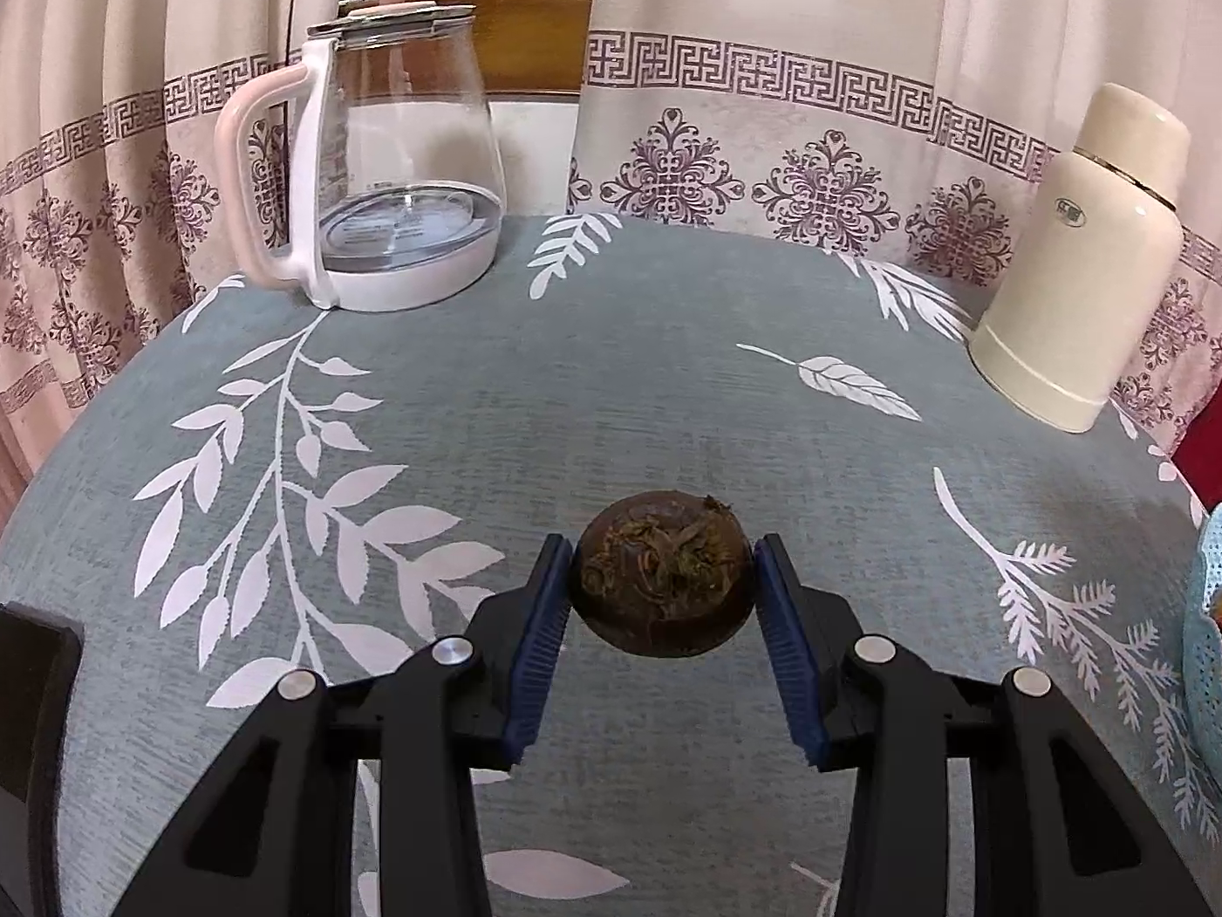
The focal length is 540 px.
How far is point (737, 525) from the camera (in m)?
0.12
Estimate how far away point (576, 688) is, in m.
0.15
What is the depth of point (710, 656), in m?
0.17
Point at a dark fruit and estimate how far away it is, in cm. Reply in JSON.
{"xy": [662, 566], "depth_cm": 10.8}
